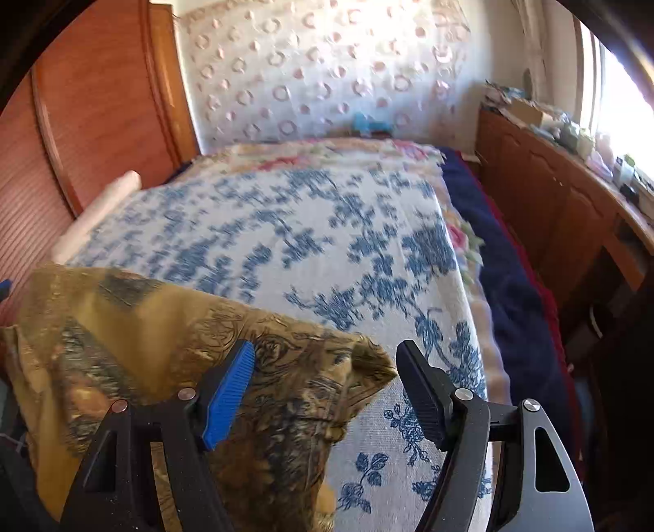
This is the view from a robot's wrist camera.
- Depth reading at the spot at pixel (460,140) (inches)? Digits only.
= 63.3
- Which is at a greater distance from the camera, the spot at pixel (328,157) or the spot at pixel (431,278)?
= spot at pixel (328,157)
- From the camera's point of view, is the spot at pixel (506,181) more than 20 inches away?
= yes
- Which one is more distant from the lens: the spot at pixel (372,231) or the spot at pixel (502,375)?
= spot at pixel (502,375)
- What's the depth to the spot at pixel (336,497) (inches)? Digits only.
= 4.1
